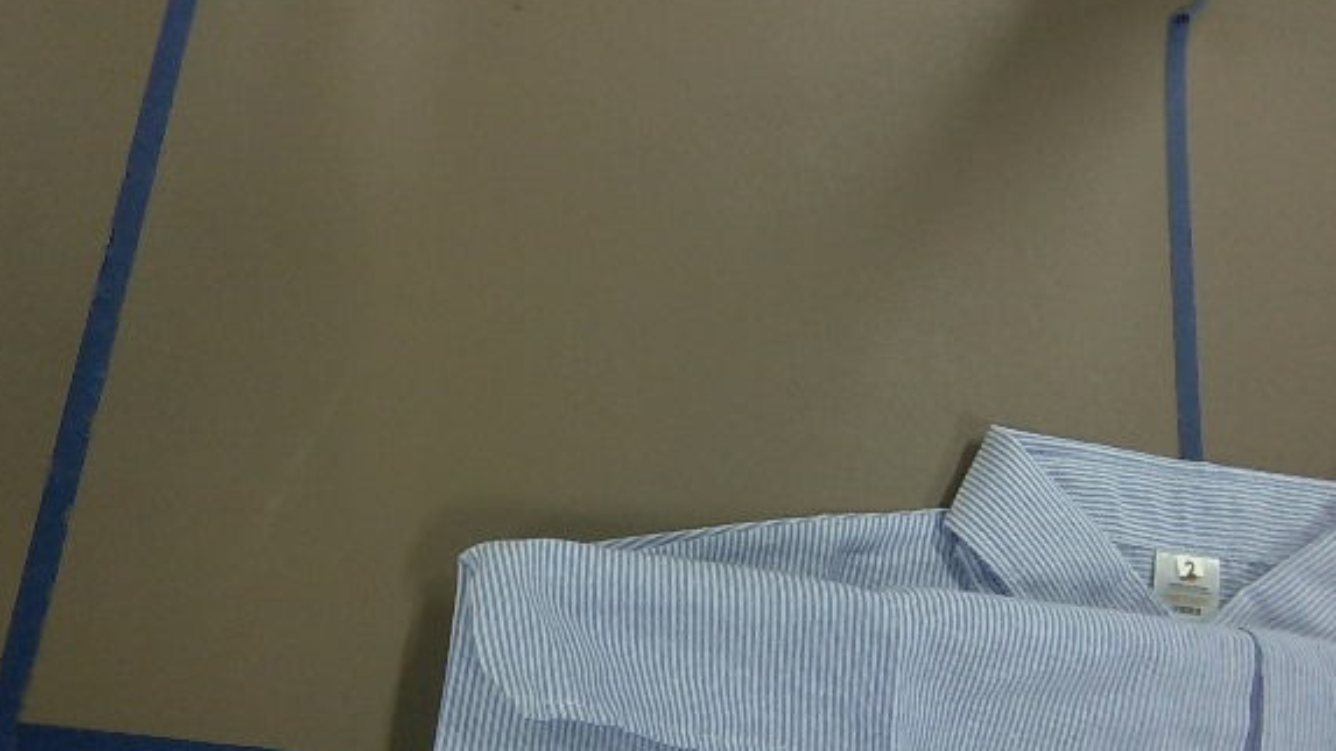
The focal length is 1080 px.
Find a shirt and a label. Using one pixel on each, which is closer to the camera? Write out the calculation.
Shirt: at (912, 749), depth ≈ 35.2 cm
Label: at (1187, 579), depth ≈ 39.4 cm
Depths: 35.2 < 39.4
Answer: shirt
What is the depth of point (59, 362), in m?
0.349
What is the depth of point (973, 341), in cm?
40.6
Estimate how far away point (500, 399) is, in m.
0.370
